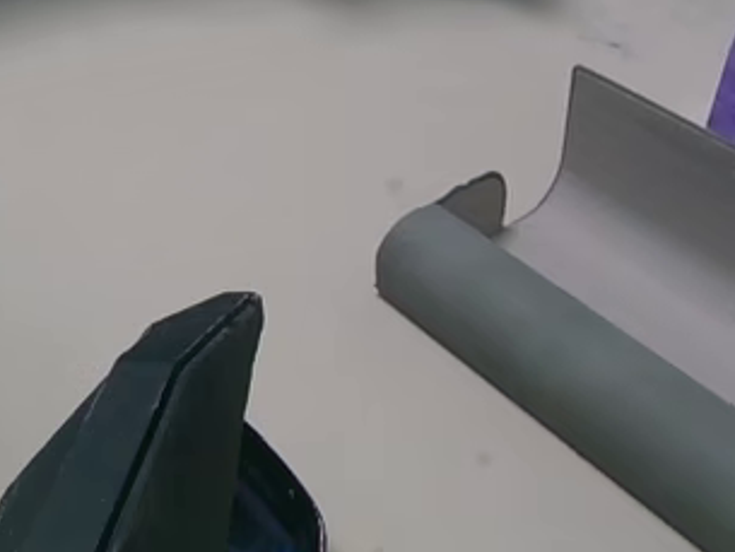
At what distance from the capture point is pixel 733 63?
33.6 cm

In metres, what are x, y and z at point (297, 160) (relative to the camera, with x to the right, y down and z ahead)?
(-0.024, -0.041, 0.333)

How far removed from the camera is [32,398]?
0.240m

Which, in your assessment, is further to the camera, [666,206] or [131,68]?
[131,68]

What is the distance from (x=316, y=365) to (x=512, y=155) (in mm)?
133

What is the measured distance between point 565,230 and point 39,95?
19.5 centimetres

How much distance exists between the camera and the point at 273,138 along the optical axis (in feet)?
1.125

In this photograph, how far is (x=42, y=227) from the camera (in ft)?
0.955

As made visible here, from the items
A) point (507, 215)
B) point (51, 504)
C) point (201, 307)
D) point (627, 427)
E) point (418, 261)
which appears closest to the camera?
point (51, 504)

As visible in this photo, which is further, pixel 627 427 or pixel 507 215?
pixel 507 215

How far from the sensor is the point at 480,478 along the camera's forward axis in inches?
9.17

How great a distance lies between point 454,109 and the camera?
371 mm

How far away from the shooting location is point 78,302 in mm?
268

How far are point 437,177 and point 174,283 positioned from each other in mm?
104

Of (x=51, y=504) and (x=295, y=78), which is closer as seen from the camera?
(x=51, y=504)

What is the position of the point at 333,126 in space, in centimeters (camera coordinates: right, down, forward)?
(-1.2, -5.6, 35.3)

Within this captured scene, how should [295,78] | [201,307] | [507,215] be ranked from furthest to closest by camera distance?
[295,78] → [507,215] → [201,307]

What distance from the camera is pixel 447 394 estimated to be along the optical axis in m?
0.254

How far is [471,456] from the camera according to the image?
238 mm

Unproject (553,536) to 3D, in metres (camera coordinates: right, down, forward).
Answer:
(0.043, 0.060, 0.221)

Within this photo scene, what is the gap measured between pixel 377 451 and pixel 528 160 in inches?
5.98

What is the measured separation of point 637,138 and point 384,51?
0.147 m

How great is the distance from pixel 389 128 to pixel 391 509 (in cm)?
17.1
